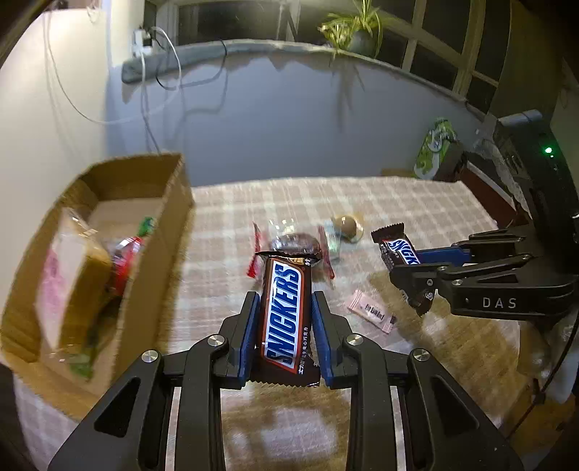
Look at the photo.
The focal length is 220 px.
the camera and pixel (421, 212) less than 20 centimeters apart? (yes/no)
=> No.
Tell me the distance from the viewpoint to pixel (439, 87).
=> 56.6 centimeters.
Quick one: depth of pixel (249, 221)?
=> 24.5 centimeters.
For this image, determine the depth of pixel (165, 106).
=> 48.1 centimeters.
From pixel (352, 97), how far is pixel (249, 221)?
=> 61.8 centimeters.
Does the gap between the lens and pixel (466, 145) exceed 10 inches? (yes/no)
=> Yes.
